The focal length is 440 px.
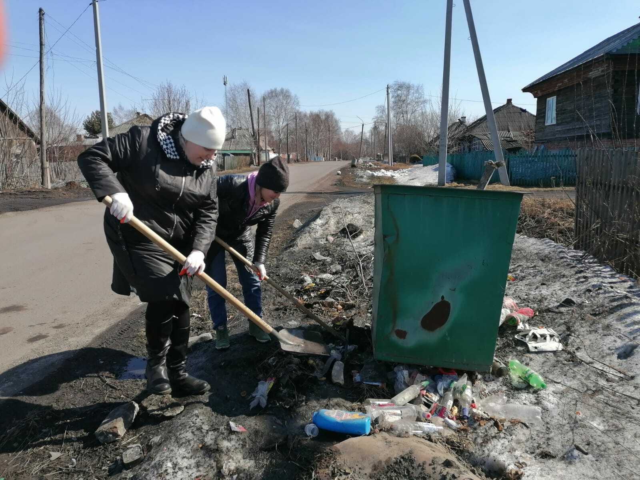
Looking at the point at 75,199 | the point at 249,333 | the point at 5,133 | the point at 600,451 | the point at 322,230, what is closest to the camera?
the point at 600,451

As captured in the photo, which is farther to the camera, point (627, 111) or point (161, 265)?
point (627, 111)

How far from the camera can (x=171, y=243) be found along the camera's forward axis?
8.35ft

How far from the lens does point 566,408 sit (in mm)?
2480

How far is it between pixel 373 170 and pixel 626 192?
2801 centimetres

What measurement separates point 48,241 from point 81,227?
56.6 inches

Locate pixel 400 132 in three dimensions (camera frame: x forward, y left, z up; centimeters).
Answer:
(5497, -1012, 1353)

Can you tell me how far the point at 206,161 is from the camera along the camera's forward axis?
2.53 metres

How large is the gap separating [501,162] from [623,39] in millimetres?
17991

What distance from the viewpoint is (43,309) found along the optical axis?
4285mm

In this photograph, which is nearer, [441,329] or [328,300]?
[441,329]

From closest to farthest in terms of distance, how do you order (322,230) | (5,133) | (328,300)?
(328,300)
(322,230)
(5,133)

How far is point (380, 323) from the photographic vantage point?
2689 mm

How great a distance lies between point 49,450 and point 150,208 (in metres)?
1.32

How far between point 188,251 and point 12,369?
1.62m

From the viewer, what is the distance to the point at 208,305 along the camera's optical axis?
13.5 ft

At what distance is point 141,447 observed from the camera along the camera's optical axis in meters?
2.18

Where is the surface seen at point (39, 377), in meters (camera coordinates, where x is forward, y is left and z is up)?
(2.93, 1.88, -0.92)

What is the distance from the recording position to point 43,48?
18.1 meters

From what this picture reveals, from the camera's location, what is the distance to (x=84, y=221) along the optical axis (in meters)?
9.65

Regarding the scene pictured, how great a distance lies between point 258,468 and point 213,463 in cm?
21

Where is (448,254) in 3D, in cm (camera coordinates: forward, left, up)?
(252, -74, -8)

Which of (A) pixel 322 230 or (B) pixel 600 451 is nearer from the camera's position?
(B) pixel 600 451
